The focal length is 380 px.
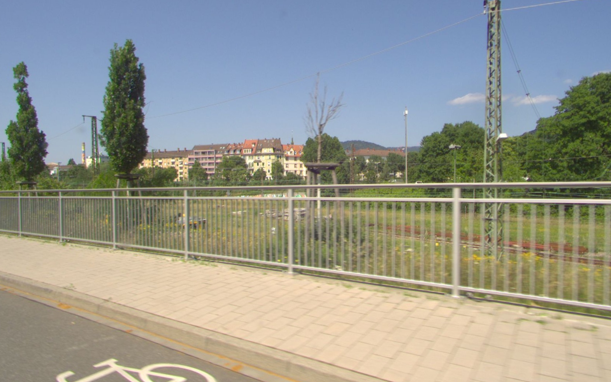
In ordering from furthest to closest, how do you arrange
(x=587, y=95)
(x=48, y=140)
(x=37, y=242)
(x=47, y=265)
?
1. (x=587, y=95)
2. (x=48, y=140)
3. (x=37, y=242)
4. (x=47, y=265)

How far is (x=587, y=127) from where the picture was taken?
6728cm

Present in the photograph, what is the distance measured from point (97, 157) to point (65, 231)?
1722 inches

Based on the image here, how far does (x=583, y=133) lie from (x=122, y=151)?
7746 centimetres

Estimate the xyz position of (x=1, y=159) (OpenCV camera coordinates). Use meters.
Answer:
(-30.14, -3.08, 38.88)

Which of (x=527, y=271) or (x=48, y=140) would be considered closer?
(x=48, y=140)

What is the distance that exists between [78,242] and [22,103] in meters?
9.04

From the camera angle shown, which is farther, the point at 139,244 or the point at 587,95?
the point at 587,95

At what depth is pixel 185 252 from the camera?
27.1 feet

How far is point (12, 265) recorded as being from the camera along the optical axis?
23.8 ft

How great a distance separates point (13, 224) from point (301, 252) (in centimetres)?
989

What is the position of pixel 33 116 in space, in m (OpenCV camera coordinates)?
(-10.85, -2.86, 15.57)

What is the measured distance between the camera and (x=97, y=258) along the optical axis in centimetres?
753

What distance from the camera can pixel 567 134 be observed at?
70.4 meters

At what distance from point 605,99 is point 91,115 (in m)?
83.1

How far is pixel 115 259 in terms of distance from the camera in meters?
7.43

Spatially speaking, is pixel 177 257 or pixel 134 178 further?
pixel 134 178

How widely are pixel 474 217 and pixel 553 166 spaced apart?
3149 inches

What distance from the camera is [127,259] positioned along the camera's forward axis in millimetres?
7312

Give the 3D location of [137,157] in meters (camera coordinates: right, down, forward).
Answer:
(-5.21, -0.98, 12.00)

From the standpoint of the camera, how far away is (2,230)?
1327 cm

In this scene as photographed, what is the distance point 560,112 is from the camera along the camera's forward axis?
69856mm

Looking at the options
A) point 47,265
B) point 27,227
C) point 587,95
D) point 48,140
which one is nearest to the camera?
point 47,265
